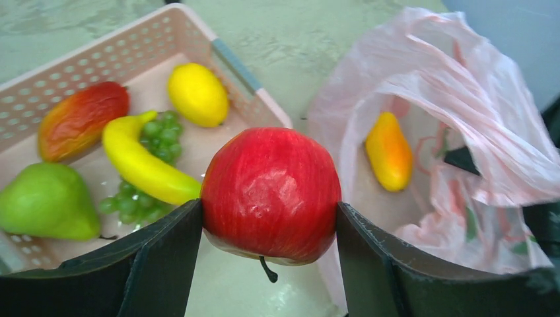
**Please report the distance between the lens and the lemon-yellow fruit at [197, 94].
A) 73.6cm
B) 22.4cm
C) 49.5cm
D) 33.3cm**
D) 33.3cm

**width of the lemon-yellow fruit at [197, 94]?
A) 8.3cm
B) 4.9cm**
A) 8.3cm

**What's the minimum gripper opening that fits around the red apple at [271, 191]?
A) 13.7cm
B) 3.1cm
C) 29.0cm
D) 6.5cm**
D) 6.5cm

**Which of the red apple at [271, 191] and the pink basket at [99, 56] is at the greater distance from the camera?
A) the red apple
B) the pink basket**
B) the pink basket

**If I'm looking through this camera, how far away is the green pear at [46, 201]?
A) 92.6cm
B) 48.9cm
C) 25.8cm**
C) 25.8cm

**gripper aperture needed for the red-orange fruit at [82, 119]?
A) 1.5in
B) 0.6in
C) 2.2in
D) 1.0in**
C) 2.2in

